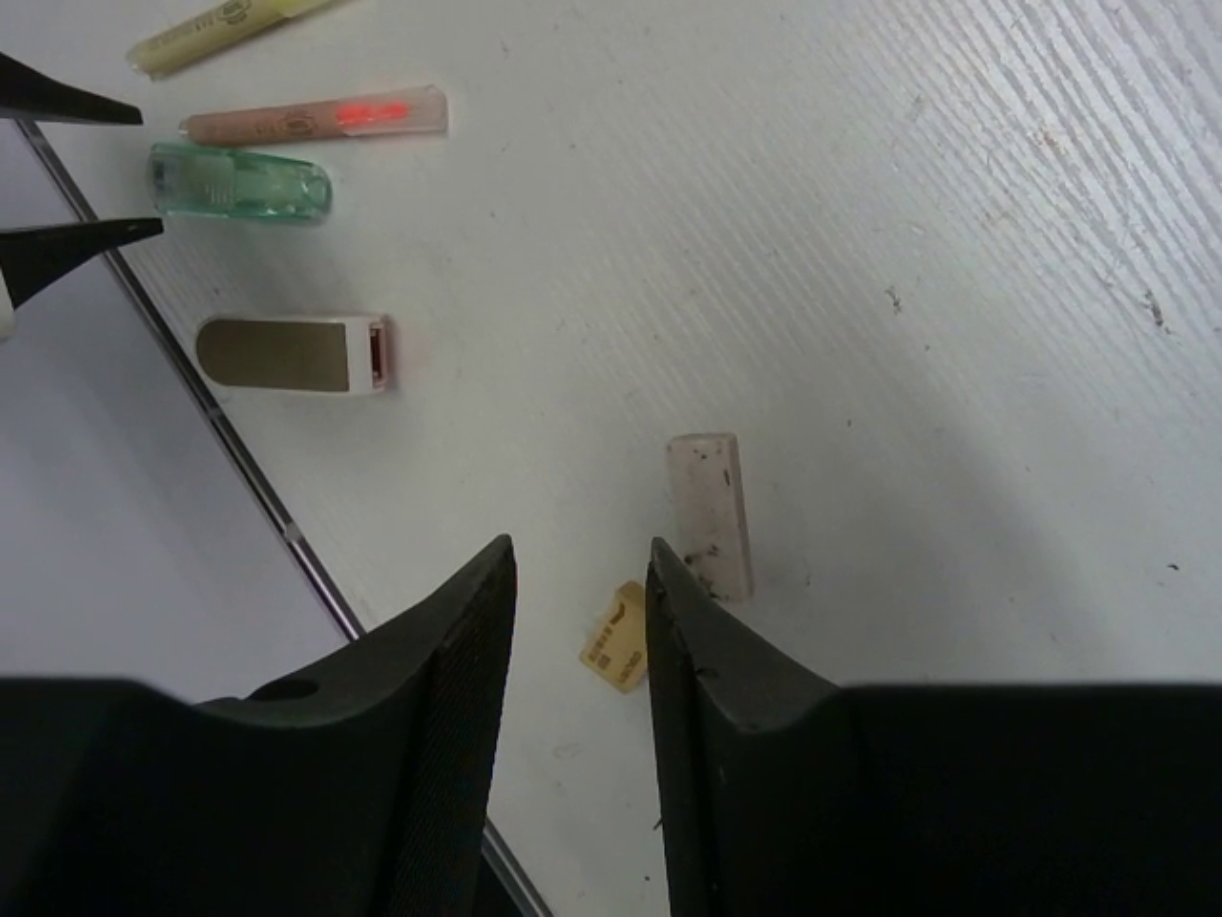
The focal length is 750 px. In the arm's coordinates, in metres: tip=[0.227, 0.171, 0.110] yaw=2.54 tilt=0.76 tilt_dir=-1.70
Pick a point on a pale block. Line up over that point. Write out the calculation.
Pale block: pixel (711, 512)
Where the gripper would land: (709, 464)
Error right in the image: about 0.002 m
Error up in the image: about -0.015 m
Image right, in the arm's axes = (cos(yaw), sin(yaw)) = (cos(2.54), sin(2.54)) = (-0.824, 0.566)
Image up, in the arm's axes = (-sin(yaw), cos(yaw)) = (-0.566, -0.824)
Move = error right * image right + error up * image up = 0.002 * (-0.824, 0.566) + (-0.015) * (-0.566, -0.824) = (0.007, 0.013) m
Goal = tip + move = (0.227, 0.171) + (0.007, 0.013) = (0.234, 0.184) m
Distance to move = sqrt(0.007^2 + 0.013^2) = 0.015 m
Lined up before the move (within 0.02 m)? 0.015 < 0.02, so yes
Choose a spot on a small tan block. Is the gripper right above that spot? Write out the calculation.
Small tan block: pixel (615, 635)
Where the gripper would land: (709, 464)
Error right in the image: about -0.030 m
Error up in the image: about -0.062 m
Image right, in the arm's axes = (cos(yaw), sin(yaw)) = (cos(2.54), sin(2.54)) = (-0.824, 0.566)
Image up, in the arm's axes = (-sin(yaw), cos(yaw)) = (-0.566, -0.824)
Move = error right * image right + error up * image up = -0.030 * (-0.824, 0.566) + (-0.062) * (-0.566, -0.824) = (0.060, 0.034) m
Goal = tip + move = (0.227, 0.171) + (0.060, 0.034) = (0.287, 0.205) m
Distance to move = sqrt(0.060^2 + 0.034^2) = 0.069 m
Lined up (within 0.02 m)? 0.069 >= 0.02, so no
